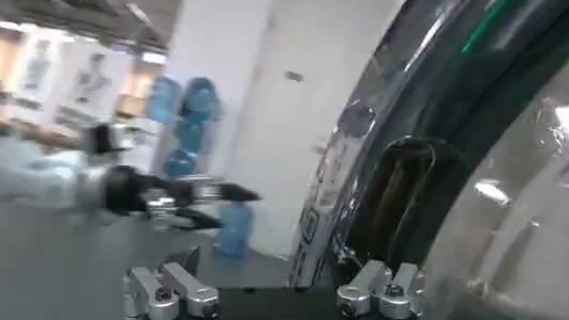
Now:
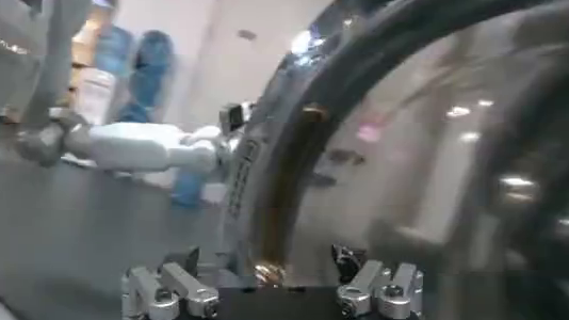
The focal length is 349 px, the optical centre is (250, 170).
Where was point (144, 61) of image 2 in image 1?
[189, 107]
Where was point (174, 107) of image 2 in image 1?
[221, 152]
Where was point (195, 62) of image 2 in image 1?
[241, 107]
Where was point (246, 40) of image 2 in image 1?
[294, 81]
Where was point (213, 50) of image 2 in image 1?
[260, 94]
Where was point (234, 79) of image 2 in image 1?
[282, 122]
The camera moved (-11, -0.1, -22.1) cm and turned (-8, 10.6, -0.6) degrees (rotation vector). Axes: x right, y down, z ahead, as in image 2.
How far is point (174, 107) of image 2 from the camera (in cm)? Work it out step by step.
Match in image 1: (221, 152)
Lens distortion: small
Without the rotation = (221, 152) rotated by (8, -10.6, 0.6) degrees = (153, 100)
Shift in x = 153 − 174 = -21 px
Pixels from centre = 153 − 250 = -97 px
Depth = (focal length × move right − pixels from centre × move ahead) / shift = (349 × (-11) − (-97) × (-22.1)) / (-21) = (-3839 − 2143.7) / (-21) = -5982.7 / (-21) = 284.9 cm
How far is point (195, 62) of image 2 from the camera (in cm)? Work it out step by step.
Match in image 1: (241, 107)
Lens distortion: small
Without the rotation = (241, 107) rotated by (8, -10.6, 0.6) degrees = (175, 52)
Shift in x = 175 − 195 = -20 px
Pixels from centre = 175 − 250 = -75 px
Depth = (focal length × move right − pixels from centre × move ahead) / shift = (349 × (-11) − (-75) × (-22.1)) / (-20) = (-3839 − 1657.5) / (-20) = -5496.5 / (-20) = 274.8 cm
